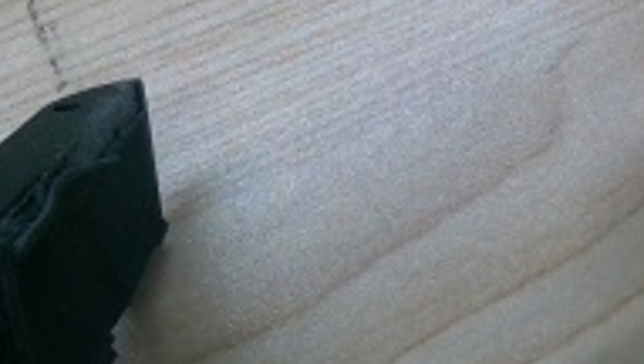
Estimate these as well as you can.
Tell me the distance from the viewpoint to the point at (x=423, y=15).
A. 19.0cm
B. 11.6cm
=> B
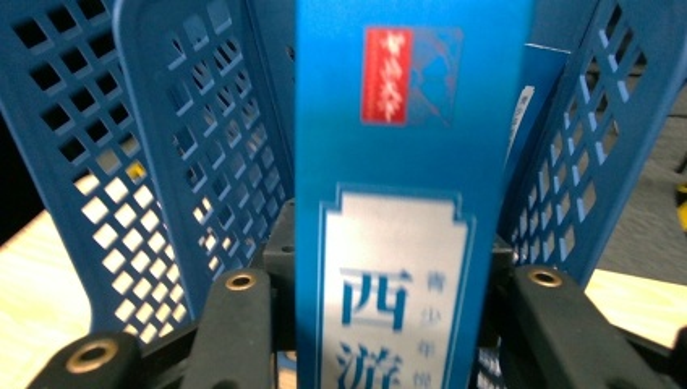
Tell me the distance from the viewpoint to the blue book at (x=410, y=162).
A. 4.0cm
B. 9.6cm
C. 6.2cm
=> C
